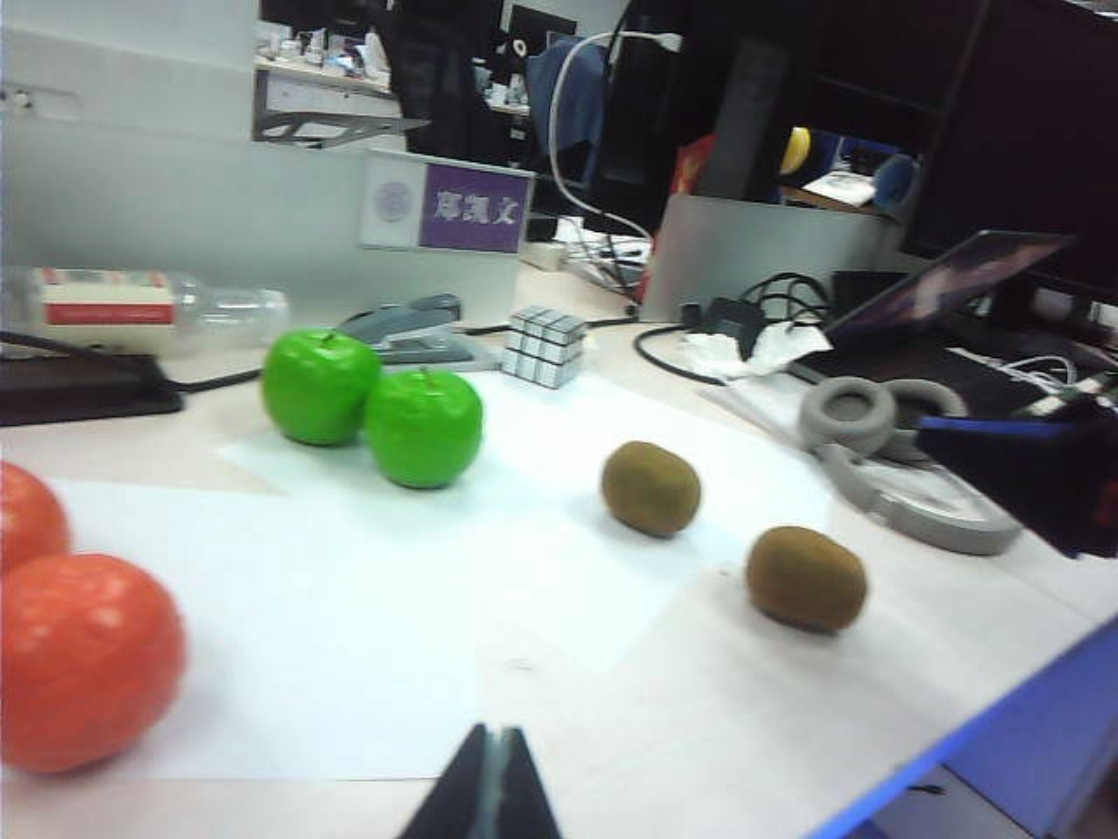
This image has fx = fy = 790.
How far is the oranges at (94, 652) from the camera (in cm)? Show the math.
Real size ≈ 7.2 cm
Edges: (92, 762), (96, 554)
Size in pixels = sqrt((96 - 92)^2 + (762 - 554)^2) = 208 px
Distance = focal length * real size / size in pixels = 790 * 7.2 / 208 = 27.3 cm
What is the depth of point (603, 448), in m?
0.647
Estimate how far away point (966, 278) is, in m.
0.978
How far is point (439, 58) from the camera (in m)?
2.316
